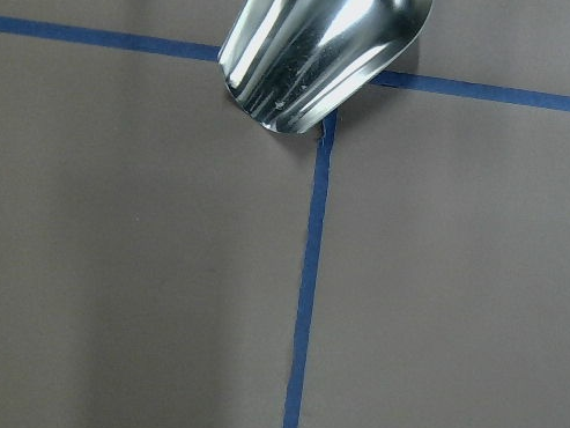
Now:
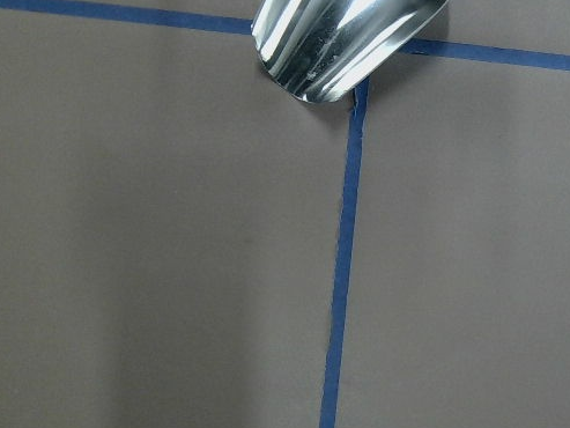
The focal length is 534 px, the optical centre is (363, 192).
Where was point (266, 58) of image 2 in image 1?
[234, 85]
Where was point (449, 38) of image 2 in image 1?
[418, 72]
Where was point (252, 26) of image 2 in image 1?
[220, 53]
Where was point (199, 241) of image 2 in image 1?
[160, 268]
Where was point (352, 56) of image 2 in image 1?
[321, 86]
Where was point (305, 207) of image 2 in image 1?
[270, 236]
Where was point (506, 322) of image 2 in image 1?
[469, 355]
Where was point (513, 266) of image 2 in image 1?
[478, 300]
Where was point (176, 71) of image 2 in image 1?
[142, 95]
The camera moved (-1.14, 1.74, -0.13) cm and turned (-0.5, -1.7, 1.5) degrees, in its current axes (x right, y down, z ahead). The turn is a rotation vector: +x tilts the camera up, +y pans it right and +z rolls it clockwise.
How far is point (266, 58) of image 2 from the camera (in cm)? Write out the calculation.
Same point in image 1: (234, 85)
Lens distortion: small
Without the rotation = (234, 85) rotated by (0.5, 1.7, -1.5) degrees = (248, 84)
Parallax in y = 84 − 58 = 26 px
Pixels from centre = 84 − 192 = -108 px
Depth = (focal length × move down − pixels from centre × move ahead) ÷ parallax = (534 × 1.74 − (-108) × (-0.13)) ÷ 26 = (929.16 − 14.04) ÷ 26 = 915.12 ÷ 26 = 35.2 cm
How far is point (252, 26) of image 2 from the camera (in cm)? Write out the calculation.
Same point in image 1: (220, 53)
Lens distortion: small
Without the rotation = (220, 53) rotated by (0.5, 1.7, -1.5) degrees = (233, 53)
Parallax in y = 53 − 26 = 27 px
Pixels from centre = 53 − 192 = -139 px
Depth = (focal length × move down − pixels from centre × move ahead) ÷ parallax = (534 × 1.74 − (-139) × (-0.13)) ÷ 27 = (929.16 − 18.07) ÷ 27 = 911.09 ÷ 27 = 33.7 cm
